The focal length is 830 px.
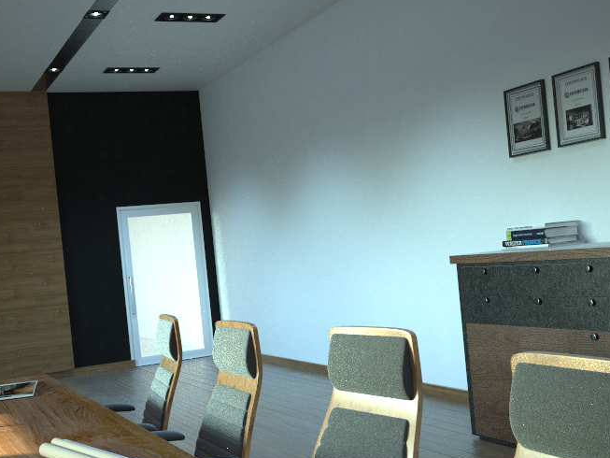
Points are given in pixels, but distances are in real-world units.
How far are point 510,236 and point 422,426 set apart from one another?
1512 mm

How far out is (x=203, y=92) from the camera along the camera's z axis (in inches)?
452

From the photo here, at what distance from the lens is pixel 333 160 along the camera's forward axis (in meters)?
8.46

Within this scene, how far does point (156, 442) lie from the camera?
2.64 metres

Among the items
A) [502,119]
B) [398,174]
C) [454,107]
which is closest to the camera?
[502,119]

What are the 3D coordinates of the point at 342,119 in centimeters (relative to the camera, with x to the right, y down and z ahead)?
(36, -107, 824)

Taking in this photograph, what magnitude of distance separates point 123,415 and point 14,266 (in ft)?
11.8

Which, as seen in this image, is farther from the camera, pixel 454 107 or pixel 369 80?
pixel 369 80

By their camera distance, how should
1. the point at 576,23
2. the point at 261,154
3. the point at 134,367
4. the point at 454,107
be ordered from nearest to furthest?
the point at 576,23 < the point at 454,107 < the point at 261,154 < the point at 134,367

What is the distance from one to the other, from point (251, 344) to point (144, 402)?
17.6 ft

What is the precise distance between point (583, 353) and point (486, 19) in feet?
9.11

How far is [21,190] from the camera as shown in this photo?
1031 cm

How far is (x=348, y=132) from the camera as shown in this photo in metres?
8.15

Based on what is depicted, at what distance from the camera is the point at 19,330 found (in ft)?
33.4

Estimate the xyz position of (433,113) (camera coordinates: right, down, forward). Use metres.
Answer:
(1.05, -0.94, 6.95)

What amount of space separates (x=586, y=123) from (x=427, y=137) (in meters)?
1.72

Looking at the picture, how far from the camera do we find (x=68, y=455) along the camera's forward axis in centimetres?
240

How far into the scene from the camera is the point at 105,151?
11.0m

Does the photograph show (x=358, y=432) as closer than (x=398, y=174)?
Yes

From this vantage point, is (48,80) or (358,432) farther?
(48,80)

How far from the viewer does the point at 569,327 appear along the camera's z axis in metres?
4.78

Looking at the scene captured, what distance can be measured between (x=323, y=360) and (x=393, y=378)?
661 centimetres

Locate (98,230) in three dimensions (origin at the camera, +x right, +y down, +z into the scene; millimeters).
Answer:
(-2742, 16, 10838)
